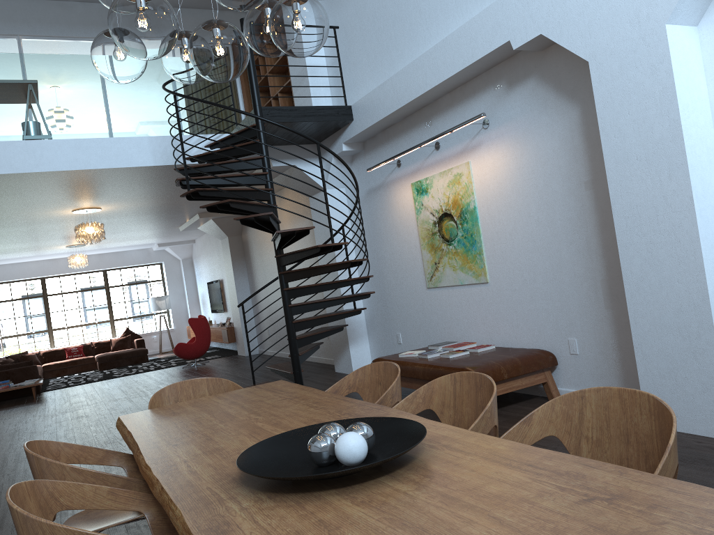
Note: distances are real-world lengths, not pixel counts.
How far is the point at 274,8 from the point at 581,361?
3892mm

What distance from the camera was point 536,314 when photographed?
5.49 m

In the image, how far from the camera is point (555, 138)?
16.5ft

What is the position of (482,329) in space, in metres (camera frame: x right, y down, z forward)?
(1.26, 0.63, 6.21)

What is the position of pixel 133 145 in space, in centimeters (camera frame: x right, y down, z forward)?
(-265, -145, 732)

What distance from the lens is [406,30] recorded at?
6705 millimetres

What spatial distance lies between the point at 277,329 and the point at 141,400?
11.3 ft

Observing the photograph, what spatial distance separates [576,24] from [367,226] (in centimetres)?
419

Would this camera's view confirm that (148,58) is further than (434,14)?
No

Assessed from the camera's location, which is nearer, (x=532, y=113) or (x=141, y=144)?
(x=532, y=113)

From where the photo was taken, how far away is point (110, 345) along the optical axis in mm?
15986

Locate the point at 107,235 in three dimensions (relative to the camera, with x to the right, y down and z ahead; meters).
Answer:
(-5.35, -0.70, 13.27)

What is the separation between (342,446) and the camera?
5.94 ft

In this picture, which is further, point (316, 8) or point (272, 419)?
point (272, 419)

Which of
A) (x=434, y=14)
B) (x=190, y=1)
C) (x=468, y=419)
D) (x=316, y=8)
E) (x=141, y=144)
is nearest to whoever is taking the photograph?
(x=316, y=8)

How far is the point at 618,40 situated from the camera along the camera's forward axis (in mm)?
4043

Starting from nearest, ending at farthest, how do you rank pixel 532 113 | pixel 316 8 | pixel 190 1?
pixel 316 8 → pixel 532 113 → pixel 190 1

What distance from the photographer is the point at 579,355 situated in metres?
5.10

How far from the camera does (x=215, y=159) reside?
7.22 m

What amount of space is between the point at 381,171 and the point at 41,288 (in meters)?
12.7

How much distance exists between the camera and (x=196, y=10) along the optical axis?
1076 centimetres

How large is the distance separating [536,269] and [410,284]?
84.1 inches

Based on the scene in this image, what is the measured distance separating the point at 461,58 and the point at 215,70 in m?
3.61
